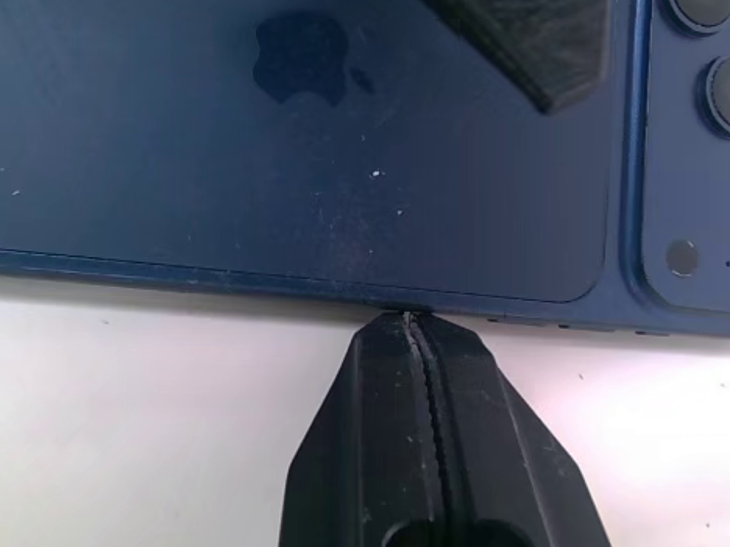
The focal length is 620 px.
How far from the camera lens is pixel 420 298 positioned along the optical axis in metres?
0.097

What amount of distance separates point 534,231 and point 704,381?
2.08 inches

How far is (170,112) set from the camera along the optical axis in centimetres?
9.2

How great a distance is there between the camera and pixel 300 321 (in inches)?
3.99

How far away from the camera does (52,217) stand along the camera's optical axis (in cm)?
8.7

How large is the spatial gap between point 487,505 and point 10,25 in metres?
0.090

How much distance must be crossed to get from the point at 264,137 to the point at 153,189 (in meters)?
0.018

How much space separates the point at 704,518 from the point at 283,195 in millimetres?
98

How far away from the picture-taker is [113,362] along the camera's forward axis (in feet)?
0.314

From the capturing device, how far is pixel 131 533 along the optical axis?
9.1 cm

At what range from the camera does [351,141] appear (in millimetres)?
97

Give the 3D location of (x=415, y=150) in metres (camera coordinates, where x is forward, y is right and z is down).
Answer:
(0.100, 0.008, -0.020)

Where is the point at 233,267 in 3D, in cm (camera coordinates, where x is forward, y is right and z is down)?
(9.1, -1.9, -0.1)

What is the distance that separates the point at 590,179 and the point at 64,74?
0.085 metres

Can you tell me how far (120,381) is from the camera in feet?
0.313

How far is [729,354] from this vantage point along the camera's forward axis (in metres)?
0.127

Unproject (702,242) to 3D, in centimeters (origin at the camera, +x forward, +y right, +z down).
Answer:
(11.4, 6.2, -0.6)

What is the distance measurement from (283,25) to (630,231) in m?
0.068
